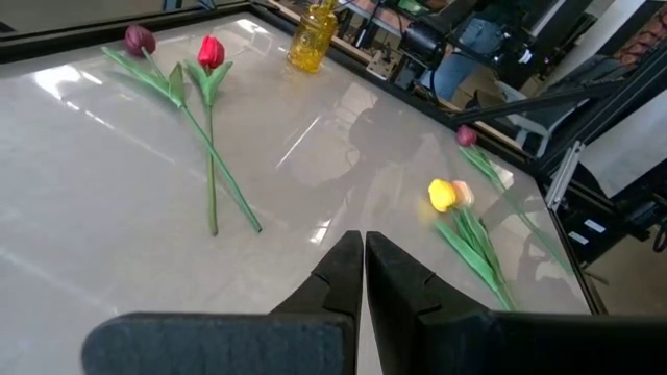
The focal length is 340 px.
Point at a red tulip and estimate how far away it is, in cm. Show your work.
Location: (212, 51)
Edge pixels: (207, 68), (217, 39)
Size in pixels = sqrt((217 - 207)^2 + (68 - 39)^2) = 31 px
Physical size ≈ 4.3 cm
Depth = focal length * physical size / size in pixels = 340 * 4.3 / 31 = 47.2 cm
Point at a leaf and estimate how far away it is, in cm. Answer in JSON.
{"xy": [144, 76], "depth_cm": 38.0}
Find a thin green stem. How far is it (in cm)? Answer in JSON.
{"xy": [237, 194], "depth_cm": 32.8}
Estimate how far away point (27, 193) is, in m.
0.242
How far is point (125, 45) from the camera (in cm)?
42.7
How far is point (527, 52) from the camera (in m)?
1.463
